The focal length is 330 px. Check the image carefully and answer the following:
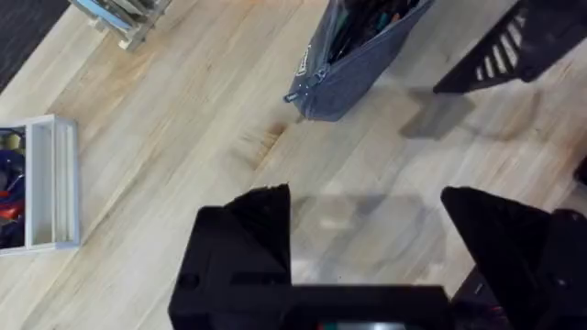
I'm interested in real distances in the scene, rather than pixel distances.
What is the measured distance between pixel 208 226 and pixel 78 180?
431mm

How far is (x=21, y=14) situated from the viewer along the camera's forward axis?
160.3 cm

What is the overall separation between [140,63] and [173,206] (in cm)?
22.1

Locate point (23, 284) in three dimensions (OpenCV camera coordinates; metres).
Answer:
(-0.378, 0.164, 0.472)

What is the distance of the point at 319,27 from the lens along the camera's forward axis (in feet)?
1.268

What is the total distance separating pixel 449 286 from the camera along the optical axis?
39.8cm

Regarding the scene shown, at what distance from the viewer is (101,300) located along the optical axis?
0.454 m

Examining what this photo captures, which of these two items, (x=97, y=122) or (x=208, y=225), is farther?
(x=97, y=122)

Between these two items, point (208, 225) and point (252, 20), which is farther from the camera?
point (252, 20)

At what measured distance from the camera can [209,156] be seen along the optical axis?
0.462 meters

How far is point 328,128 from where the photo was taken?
445 millimetres

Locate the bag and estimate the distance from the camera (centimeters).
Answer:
(353, 63), 36.9 centimeters

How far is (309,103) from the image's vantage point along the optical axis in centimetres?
39.4

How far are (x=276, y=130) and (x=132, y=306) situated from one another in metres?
0.305

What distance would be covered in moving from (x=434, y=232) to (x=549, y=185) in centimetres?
14.6

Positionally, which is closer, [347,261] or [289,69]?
[347,261]

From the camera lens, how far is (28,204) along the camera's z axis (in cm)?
43.9

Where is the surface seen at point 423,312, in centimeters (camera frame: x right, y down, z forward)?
(4.1, 4.4, 10.2)
